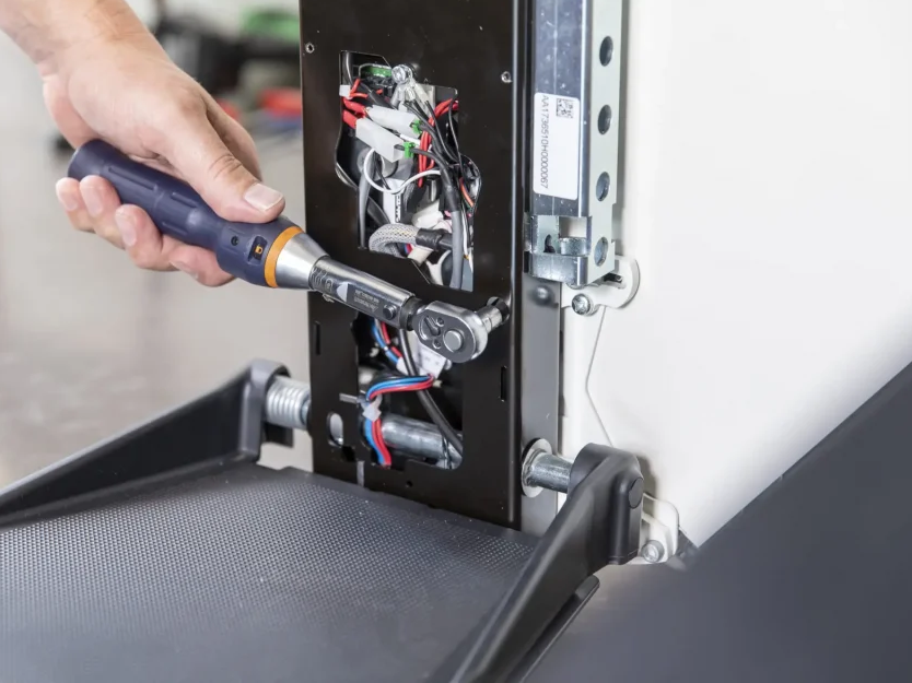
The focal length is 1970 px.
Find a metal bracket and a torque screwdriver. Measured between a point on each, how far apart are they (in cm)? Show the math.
Metal bracket: pixel (576, 113), depth ≈ 110.9 cm
Torque screwdriver: pixel (283, 255), depth ≈ 120.9 cm
Difference across the image ≈ 18.7 cm
Depth difference = 120.9 - 110.9 = 10.0 cm
Total distance = √(difference across the image² + depth difference²) = √(18.7² + 10.0²) = 21.2 cm
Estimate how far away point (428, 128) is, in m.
1.160
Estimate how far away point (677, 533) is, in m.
1.195
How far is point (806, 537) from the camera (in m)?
0.925
